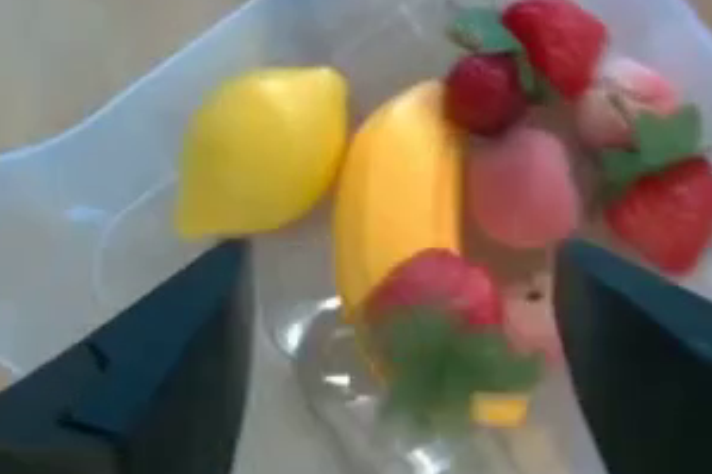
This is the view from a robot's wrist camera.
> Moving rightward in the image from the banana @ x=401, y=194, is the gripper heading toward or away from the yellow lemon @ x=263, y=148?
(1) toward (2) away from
(2) away from
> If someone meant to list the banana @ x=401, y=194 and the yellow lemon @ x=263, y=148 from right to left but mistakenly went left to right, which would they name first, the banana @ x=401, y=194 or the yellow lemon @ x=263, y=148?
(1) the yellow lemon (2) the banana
(1) the yellow lemon
